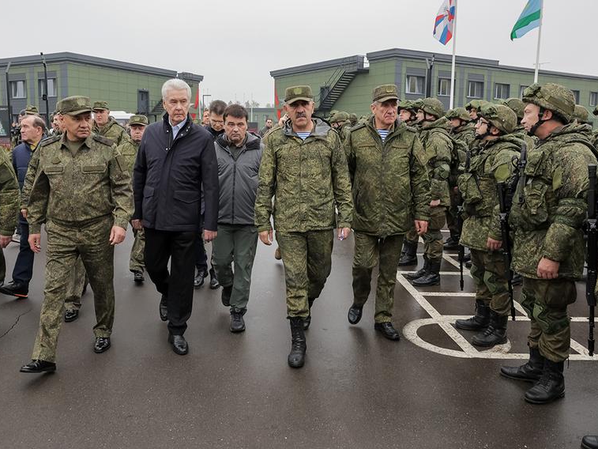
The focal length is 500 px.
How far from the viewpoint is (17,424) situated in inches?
130

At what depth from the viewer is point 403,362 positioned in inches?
169

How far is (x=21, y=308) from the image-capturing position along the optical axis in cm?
566

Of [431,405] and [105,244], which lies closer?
[431,405]

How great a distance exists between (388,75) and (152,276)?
30.9 m

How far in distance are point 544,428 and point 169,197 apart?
331cm

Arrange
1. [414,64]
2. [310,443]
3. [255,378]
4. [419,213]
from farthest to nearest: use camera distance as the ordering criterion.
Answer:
[414,64], [419,213], [255,378], [310,443]

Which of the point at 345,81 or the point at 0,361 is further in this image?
the point at 345,81

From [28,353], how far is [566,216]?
14.7 ft

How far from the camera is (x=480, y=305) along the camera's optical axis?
5.11 m

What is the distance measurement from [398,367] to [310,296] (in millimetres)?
1074

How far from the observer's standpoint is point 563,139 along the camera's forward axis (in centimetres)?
358

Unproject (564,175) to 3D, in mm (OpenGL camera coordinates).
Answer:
(1805, 330, -3429)

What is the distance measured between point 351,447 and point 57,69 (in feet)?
132

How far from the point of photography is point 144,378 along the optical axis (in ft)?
13.1

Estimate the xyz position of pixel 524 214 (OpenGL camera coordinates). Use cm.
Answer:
(167, 7, -374)

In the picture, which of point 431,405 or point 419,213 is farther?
point 419,213

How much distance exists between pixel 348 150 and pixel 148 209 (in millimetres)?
1961

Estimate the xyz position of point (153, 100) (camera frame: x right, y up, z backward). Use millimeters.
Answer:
(-12218, 10397, -42398)

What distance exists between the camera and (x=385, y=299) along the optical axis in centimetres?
490

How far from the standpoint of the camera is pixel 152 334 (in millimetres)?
4925

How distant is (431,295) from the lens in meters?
6.35

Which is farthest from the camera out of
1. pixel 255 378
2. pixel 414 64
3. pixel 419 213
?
pixel 414 64
